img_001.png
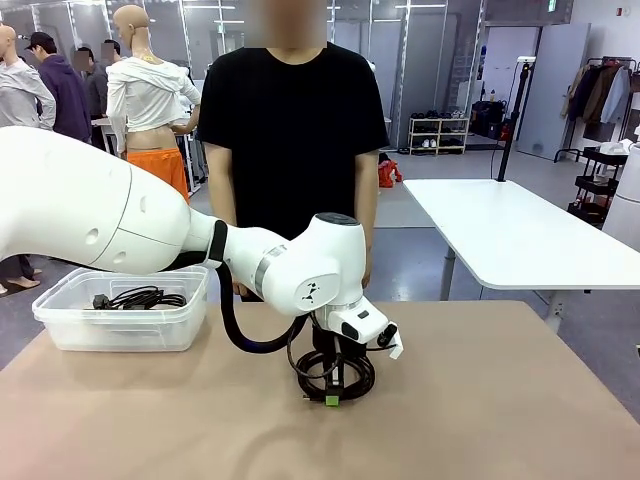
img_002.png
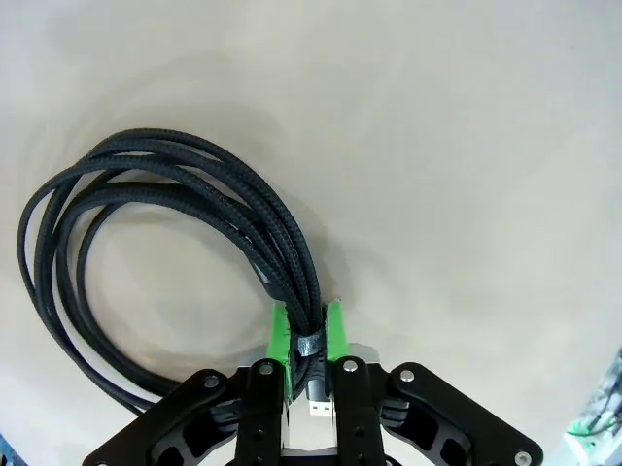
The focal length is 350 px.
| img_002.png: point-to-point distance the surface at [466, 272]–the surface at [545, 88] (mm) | 92 |
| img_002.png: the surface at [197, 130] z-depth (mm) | 123 |
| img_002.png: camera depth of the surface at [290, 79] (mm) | 117 |
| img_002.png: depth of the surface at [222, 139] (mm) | 125 |
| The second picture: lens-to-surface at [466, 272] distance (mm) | 153 |
